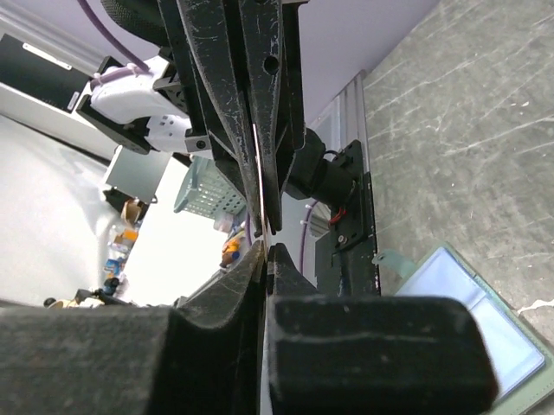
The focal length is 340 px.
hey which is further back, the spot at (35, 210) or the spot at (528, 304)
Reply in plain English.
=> It's the spot at (35, 210).
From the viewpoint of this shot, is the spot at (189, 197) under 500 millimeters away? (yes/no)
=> no
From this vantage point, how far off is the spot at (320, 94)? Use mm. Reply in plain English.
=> I'd estimate 749 millimeters.
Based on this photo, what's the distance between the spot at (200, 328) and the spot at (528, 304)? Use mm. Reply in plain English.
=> About 305 millimeters, straight-line.
